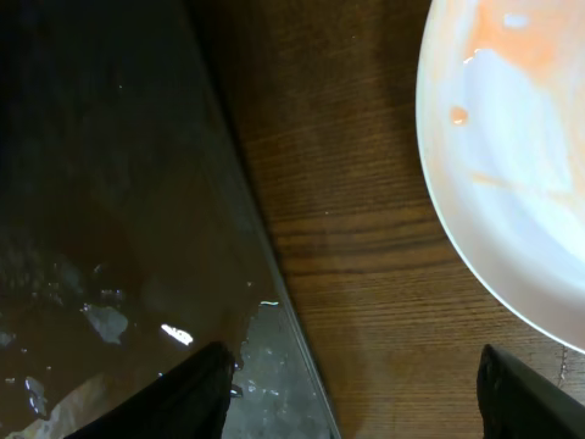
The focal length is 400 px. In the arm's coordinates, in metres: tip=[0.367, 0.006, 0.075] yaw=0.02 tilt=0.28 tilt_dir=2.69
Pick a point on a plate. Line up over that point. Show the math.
Plate: at (581, 96)
Spot straight below the gripper: (401, 243)
Offset right in the picture ≈ 0.060 m
Offset up in the picture ≈ 0.061 m
Picture right, in the arm's axes = (cos(yaw), sin(yaw)) = (cos(0.02), sin(0.02)) = (1.000, 0.020)
Picture up, in the arm's axes = (-sin(yaw), cos(yaw)) = (-0.020, 1.000)
Move = offset right · picture right + offset up · picture up = 0.060 · (1.000, 0.020) + 0.061 · (-0.020, 1.000) = (0.059, 0.062) m
Goal = tip + move = (0.367, 0.006) + (0.059, 0.062) = (0.426, 0.068) m
Length of the move = √(0.059² + 0.062²) = 0.086 m
Lined up before the move (within 0.02 m)? 0.086 ≥ 0.02, so no
